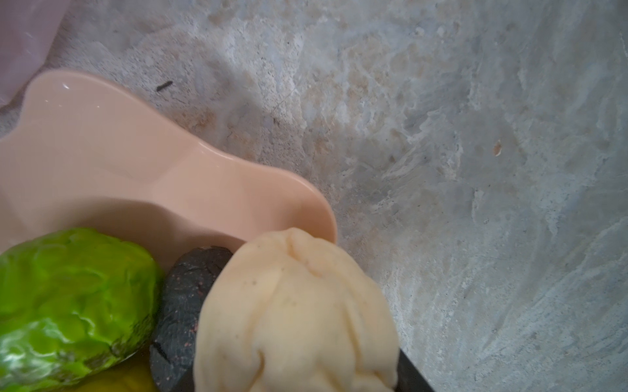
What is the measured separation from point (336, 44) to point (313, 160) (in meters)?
0.076

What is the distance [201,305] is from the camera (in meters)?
0.114

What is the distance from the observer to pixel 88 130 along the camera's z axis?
0.307ft

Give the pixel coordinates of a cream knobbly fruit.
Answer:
(295,322)

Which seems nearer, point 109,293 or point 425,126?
point 109,293

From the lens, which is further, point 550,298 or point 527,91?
point 550,298

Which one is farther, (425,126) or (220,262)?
(425,126)

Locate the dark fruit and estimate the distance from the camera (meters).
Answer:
[183, 305], 0.114 meters

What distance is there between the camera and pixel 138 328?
105 millimetres

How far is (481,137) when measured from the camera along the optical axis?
17.3cm

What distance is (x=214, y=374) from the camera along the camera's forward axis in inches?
2.55

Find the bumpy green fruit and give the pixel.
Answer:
(68, 298)

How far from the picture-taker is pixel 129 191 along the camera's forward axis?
0.124 metres

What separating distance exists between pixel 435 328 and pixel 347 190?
0.138m

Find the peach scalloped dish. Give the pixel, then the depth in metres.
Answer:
[101, 153], 0.103 metres

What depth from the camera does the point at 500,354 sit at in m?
0.201

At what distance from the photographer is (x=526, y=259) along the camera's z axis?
0.191 meters

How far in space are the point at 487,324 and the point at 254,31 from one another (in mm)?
289

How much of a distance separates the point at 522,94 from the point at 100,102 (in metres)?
0.268

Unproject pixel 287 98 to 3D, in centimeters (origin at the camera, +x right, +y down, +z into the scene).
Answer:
(-1.1, -7.3, 15.3)

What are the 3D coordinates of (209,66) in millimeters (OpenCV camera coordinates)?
(-62, -89, 145)
